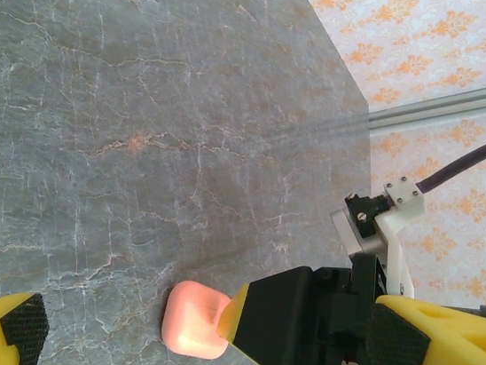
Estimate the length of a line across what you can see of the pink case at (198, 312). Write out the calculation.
Physical span: about 4.4 cm
Endpoints: (191, 356), (203, 285)
Span in the image = sqrt((203 - 191)^2 + (356 - 285)^2) = 72 px
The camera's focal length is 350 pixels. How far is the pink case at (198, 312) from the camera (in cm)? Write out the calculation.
Distance from the camera = focal length * physical span / span in the image = 350 * 4.4 / 72 = 21.4 cm
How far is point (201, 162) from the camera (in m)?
0.27
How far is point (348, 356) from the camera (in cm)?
15.5
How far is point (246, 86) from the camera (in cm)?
34.0
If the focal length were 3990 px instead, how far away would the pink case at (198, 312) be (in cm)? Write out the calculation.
Distance from the camera = focal length * physical span / span in the image = 3990 * 4.4 / 72 = 243.8 cm
